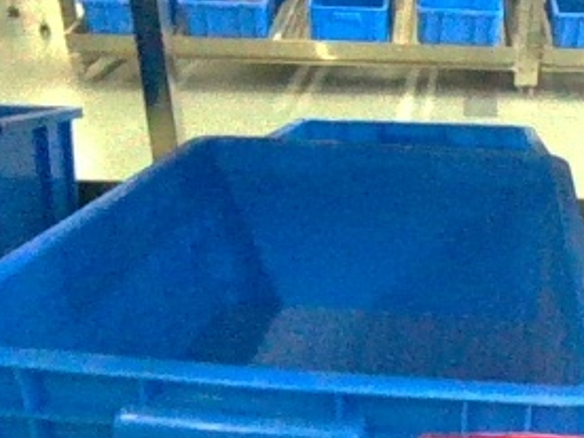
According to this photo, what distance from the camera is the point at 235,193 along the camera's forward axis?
78.6cm

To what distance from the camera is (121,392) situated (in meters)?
0.366

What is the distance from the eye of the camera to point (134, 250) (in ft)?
2.040

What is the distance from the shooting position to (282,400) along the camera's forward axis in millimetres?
348

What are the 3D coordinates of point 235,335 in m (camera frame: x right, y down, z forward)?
(-0.049, 0.104, 0.761)

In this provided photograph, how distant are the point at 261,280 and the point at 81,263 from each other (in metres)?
0.278

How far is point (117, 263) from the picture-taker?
59.5 centimetres

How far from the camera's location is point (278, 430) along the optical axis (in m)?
0.345

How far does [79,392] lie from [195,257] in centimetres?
36.3

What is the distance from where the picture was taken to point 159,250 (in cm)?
66.4

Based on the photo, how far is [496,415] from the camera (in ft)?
1.093

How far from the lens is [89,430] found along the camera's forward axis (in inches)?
14.89

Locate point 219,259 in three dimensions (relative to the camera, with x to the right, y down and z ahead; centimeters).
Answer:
(-6.4, 3.8, 78.2)

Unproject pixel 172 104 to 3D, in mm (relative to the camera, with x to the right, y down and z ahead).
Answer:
(-153, -147, 1199)
